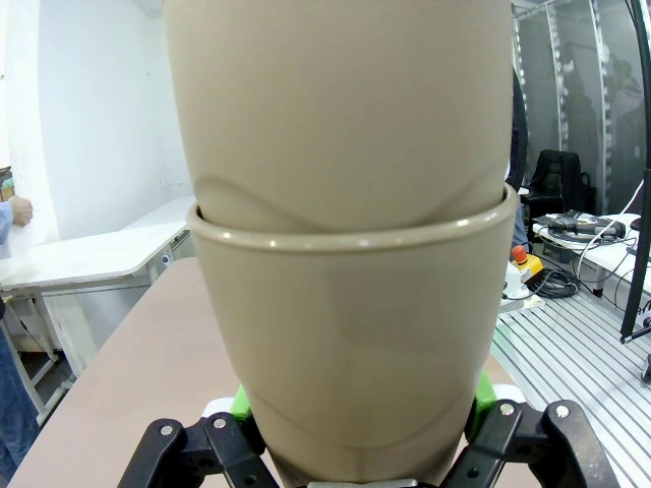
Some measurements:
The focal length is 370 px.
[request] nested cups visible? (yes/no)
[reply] Yes.
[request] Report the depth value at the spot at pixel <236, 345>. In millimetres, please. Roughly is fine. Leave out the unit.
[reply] 80
